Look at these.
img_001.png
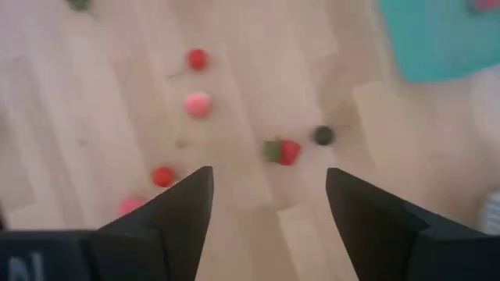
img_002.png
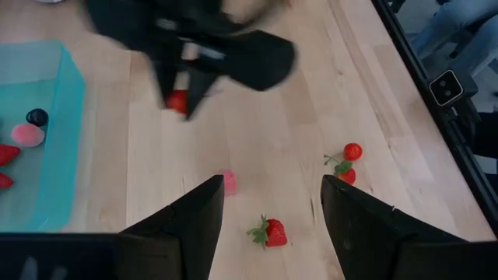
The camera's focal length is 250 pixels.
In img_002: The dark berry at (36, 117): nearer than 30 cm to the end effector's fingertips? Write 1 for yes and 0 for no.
0
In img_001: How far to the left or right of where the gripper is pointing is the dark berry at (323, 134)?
The horizontal offset in the image from the tool tip to the dark berry at (323, 134) is 7.8 cm right.
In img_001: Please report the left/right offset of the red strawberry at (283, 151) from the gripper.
The side-to-side move that centers the gripper on the red strawberry at (283, 151) is 2.7 cm right.
